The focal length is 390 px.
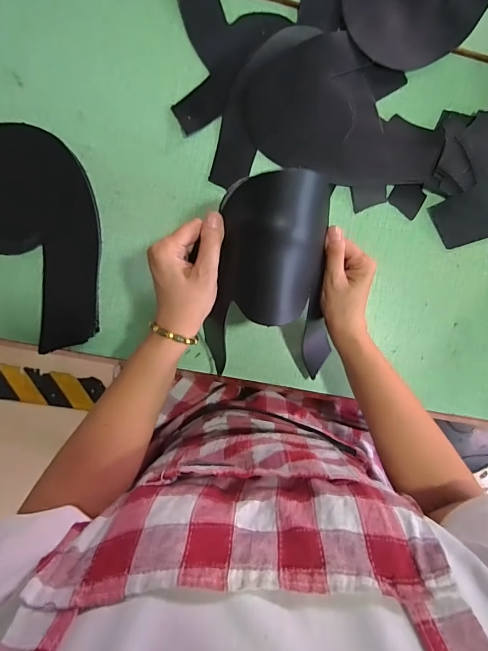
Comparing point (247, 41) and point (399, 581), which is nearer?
point (399, 581)

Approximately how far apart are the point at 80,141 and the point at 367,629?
0.552 m

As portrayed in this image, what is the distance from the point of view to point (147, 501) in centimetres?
27.6

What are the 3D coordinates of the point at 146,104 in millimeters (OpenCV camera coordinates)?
(-124, -291, 498)

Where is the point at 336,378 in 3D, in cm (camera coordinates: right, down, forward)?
(12.0, 6.4, 49.2)

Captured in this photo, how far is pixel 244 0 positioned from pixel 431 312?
0.503 m

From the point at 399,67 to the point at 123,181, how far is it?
413mm

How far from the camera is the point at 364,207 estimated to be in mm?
506

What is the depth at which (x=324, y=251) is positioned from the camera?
0.397 m

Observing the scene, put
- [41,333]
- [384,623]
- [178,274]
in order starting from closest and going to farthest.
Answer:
[384,623]
[178,274]
[41,333]

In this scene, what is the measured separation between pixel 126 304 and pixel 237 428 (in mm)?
201

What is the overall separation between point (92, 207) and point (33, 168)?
76mm

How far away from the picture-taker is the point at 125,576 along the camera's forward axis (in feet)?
0.752

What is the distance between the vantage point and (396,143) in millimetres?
501

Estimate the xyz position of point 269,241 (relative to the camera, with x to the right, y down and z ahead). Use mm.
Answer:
(26, -81, 358)

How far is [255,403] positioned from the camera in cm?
51.4

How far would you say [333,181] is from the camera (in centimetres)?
50.7

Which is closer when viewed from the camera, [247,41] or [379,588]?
[379,588]

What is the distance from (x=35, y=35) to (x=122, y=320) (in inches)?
15.05

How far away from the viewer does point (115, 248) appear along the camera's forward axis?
0.498 meters

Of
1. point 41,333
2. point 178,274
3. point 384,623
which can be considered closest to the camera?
point 384,623

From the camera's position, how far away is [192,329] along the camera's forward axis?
1.251 feet
